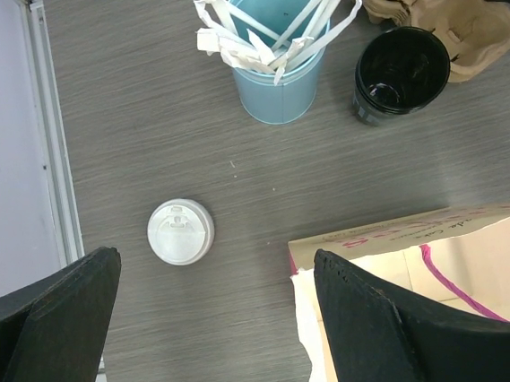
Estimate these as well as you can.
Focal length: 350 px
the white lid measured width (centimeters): 8.9
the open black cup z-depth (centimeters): 42.0
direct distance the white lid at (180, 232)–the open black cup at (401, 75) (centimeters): 33.5
